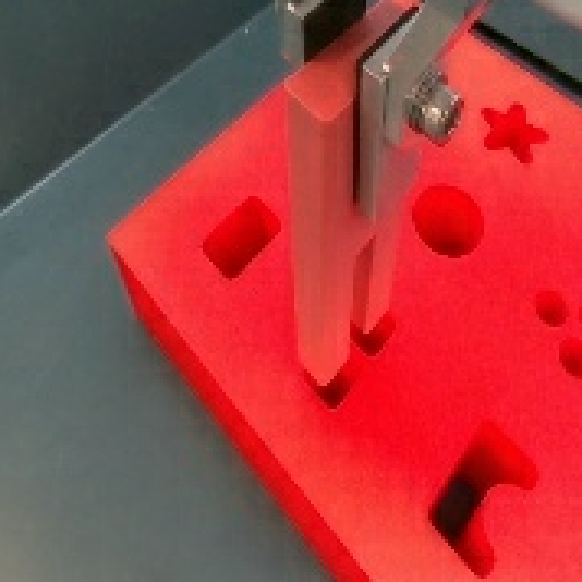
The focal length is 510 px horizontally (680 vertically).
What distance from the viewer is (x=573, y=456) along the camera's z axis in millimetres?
193

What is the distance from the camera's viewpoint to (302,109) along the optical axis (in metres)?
0.119

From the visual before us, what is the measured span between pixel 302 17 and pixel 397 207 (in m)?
0.058

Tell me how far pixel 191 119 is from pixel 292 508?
0.731 ft

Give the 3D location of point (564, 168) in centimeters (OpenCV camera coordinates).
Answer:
(14.5, -4.9, 25.8)

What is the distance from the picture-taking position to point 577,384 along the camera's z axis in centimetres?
20.6

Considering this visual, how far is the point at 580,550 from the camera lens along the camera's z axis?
17.8 cm

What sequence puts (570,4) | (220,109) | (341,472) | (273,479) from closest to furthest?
(570,4)
(341,472)
(273,479)
(220,109)

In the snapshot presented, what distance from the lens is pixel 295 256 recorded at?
6.23 inches

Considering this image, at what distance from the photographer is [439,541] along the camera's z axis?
18.2cm

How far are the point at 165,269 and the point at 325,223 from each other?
0.404ft

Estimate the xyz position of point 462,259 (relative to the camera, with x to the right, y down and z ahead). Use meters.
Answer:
(0.081, -0.011, 0.236)

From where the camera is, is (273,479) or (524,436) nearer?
(524,436)

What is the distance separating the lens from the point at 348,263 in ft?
0.513

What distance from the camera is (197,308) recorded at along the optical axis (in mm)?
230

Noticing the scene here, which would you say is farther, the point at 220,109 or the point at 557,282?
the point at 220,109

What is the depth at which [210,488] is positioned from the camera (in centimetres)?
24.6

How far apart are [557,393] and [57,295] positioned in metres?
0.262

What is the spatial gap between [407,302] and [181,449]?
122mm

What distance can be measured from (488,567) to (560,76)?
29.7 centimetres

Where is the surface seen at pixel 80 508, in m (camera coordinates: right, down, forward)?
(-0.097, 0.075, 0.245)

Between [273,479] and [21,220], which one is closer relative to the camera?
[273,479]

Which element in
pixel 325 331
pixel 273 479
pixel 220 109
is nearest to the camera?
pixel 325 331
